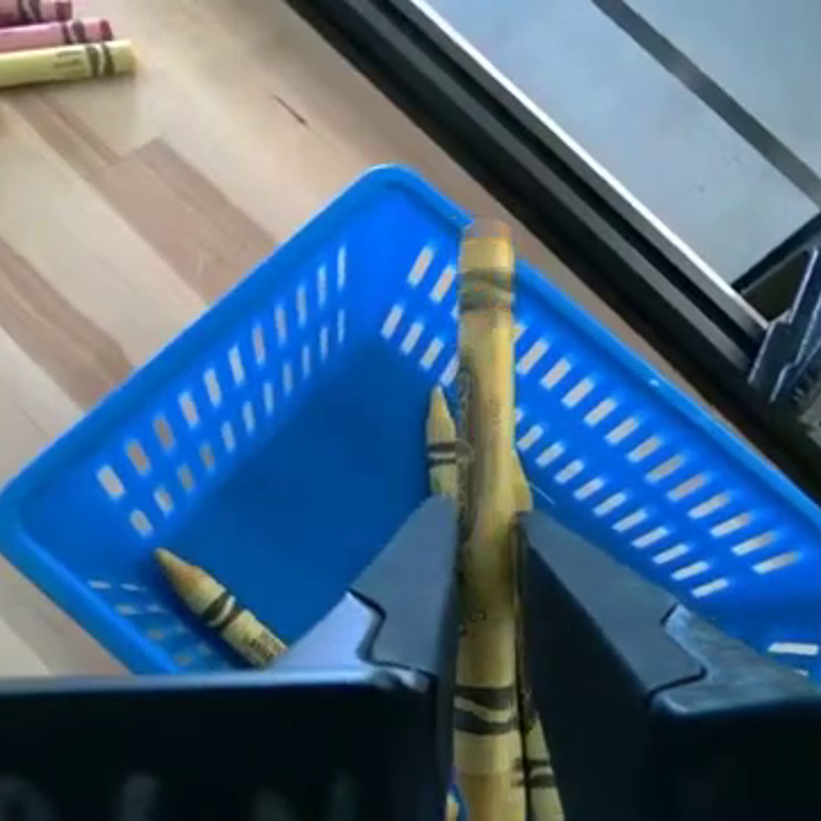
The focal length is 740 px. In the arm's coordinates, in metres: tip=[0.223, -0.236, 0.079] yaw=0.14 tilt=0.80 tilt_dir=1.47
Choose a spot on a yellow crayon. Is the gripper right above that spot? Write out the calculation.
Yellow crayon: at (83, 60)
Where the gripper would land: (392, 620)
Gap right in the image: about -0.100 m
Gap up in the image: about 0.157 m
Image right, in the arm's axes = (cos(yaw), sin(yaw)) = (cos(0.14), sin(0.14)) = (0.990, 0.140)
Image up, in the arm's axes = (-sin(yaw), cos(yaw)) = (-0.140, 0.990)
Move = gap right * image right + gap up * image up = -0.100 * (0.990, 0.140) + 0.157 * (-0.140, 0.990) = (-0.121, 0.141) m
Goal = tip + move = (0.223, -0.236) + (-0.121, 0.141) = (0.102, -0.095) m
Length of the move = sqrt((-0.121)^2 + 0.141^2) = 0.186 m
Lined up (within 0.02 m)? 0.186 >= 0.02, so no
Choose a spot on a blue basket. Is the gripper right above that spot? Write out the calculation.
Blue basket: at (245, 464)
Where the gripper would land: (392, 620)
Gap right in the image: about -0.040 m
Gap up in the image: about 0.037 m
Image right, in the arm's axes = (cos(yaw), sin(yaw)) = (cos(0.14), sin(0.14)) = (0.990, 0.140)
Image up, in the arm's axes = (-sin(yaw), cos(yaw)) = (-0.140, 0.990)
Move = gap right * image right + gap up * image up = -0.040 * (0.990, 0.140) + 0.037 * (-0.140, 0.990) = (-0.045, 0.031) m
Goal = tip + move = (0.223, -0.236) + (-0.045, 0.031) = (0.178, -0.205) m
Length of the move = sqrt((-0.045)^2 + 0.031^2) = 0.055 m
Lined up (within 0.02 m)? 0.055 >= 0.02, so no
